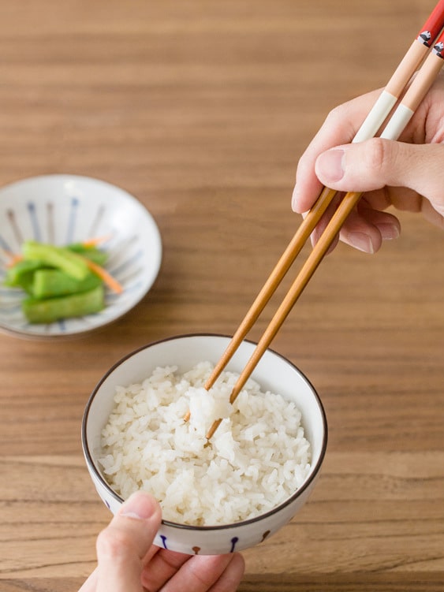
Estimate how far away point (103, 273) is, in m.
0.920
